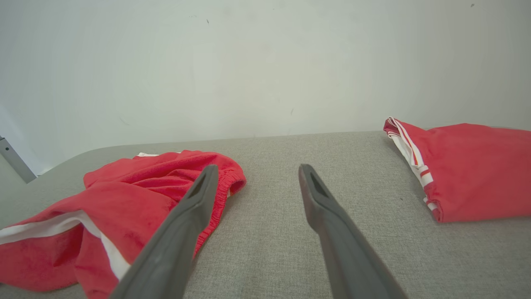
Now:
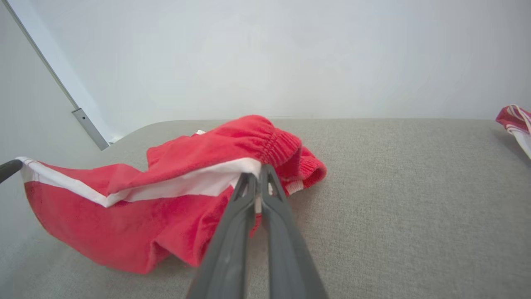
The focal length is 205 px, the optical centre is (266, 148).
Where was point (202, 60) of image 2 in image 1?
[145, 87]
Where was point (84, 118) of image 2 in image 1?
[7, 149]
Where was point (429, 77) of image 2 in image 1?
[342, 100]
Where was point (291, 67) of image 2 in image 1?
[232, 94]
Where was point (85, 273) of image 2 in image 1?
[16, 298]
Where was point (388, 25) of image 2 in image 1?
[307, 59]
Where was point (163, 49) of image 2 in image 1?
[104, 76]
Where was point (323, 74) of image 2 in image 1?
[260, 99]
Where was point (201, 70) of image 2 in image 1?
[145, 96]
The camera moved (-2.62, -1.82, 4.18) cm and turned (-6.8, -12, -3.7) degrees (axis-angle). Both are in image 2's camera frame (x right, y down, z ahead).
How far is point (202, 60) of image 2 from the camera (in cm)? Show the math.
In image 1: (145, 87)
Lens distortion: small
With the camera's turn undone = (145, 87) rotated by (6.8, 12, 3.7) degrees = (198, 60)
Parallax in x = 198 − 202 = -4 px, too small to triangulate
Depth ≈ 58.2 cm
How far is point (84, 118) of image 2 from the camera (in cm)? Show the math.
In image 1: (7, 149)
Lens distortion: too large to triangulate
Depth ≈ 98.2 cm
